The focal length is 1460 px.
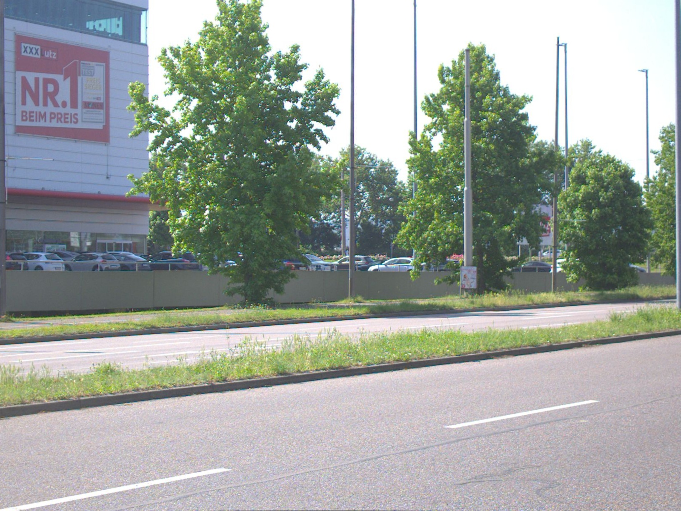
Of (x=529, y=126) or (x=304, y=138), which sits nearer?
(x=304, y=138)

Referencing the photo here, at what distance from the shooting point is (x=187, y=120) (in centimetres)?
4837

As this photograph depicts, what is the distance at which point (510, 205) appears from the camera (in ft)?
196

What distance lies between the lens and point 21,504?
9.10 m

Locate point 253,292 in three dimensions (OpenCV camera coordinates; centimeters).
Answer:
(-286, 121, 4774)

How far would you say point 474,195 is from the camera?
60.2 m

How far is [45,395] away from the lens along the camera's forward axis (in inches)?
551

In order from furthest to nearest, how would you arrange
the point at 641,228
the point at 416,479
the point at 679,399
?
the point at 641,228 > the point at 679,399 > the point at 416,479

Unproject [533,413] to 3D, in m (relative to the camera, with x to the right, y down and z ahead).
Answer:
(1.88, 1.53, 14.25)

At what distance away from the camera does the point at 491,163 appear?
2355 inches

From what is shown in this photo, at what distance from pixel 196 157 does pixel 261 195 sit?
2759 mm

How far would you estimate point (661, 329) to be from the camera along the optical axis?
25.7 meters

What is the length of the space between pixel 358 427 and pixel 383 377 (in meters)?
5.00

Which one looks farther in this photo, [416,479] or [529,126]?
[529,126]

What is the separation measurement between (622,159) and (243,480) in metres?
63.7

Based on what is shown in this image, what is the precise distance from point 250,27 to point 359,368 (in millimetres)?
31790

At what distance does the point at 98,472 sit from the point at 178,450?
1.29m

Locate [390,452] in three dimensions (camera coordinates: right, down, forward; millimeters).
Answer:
(386, 1506, 11234)

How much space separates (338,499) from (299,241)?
4017cm

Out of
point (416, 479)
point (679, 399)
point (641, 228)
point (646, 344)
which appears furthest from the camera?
point (641, 228)

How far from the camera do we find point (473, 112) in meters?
58.8

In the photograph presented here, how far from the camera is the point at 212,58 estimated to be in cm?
4681

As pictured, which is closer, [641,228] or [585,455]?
[585,455]
